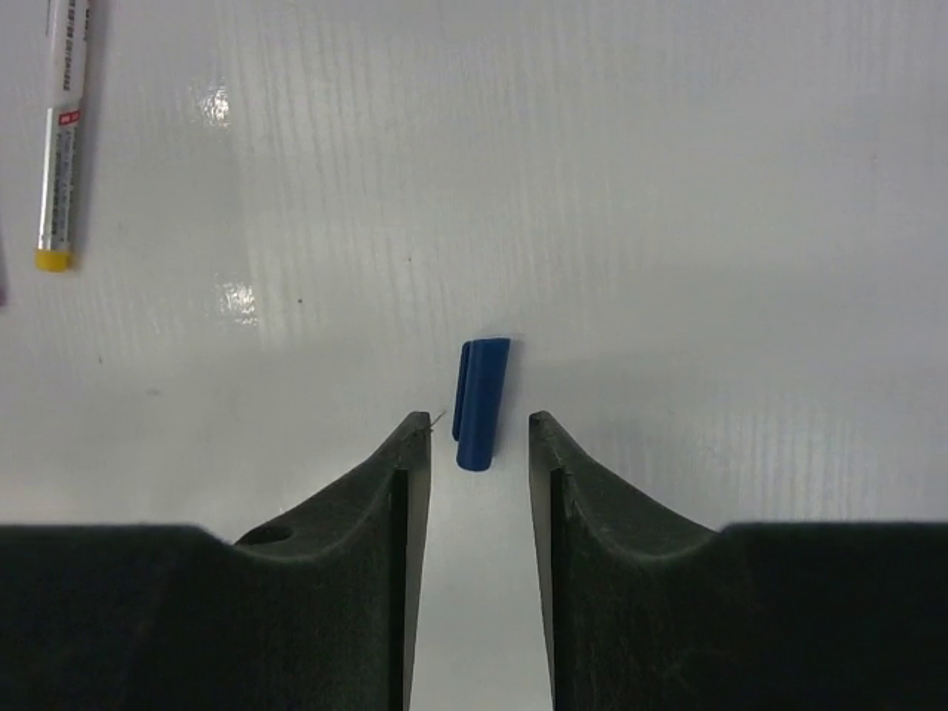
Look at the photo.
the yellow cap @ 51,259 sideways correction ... 15 centimeters to the left
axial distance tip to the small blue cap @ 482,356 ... 3 centimeters
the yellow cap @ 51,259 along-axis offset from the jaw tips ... 7 centimeters
